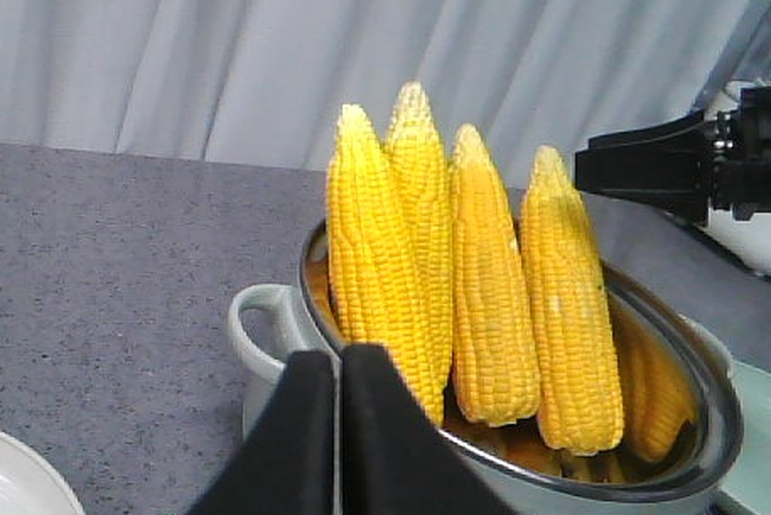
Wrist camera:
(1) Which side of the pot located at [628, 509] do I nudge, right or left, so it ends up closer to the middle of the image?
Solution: Right.
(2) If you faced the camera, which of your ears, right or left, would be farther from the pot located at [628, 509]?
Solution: Right.
